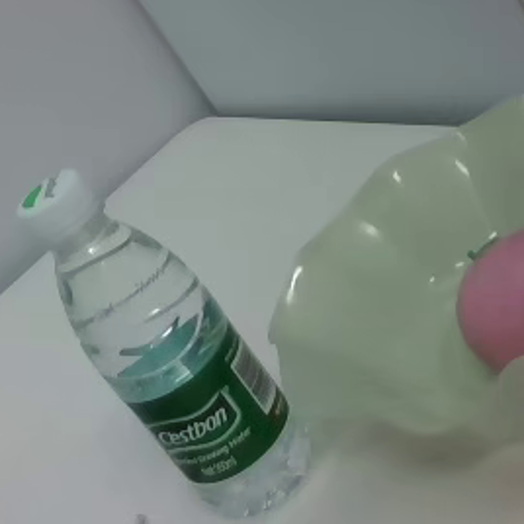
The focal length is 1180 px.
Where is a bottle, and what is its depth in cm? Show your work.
Position in the image: (153, 331)
Opposite edges: (39, 187), (285, 499)
Size in the image = √((285 − 39)² + (499 − 187)²) = 397 px
True size ≈ 18.1 cm
Distance = focal length × true size / size in the image = 1180 × 18.1 / 397 = 53.8 cm
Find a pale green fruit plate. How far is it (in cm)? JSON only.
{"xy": [362, 331], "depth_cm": 56.7}
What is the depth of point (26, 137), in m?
0.957
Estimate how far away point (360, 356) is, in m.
0.554
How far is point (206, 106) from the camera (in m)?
1.017
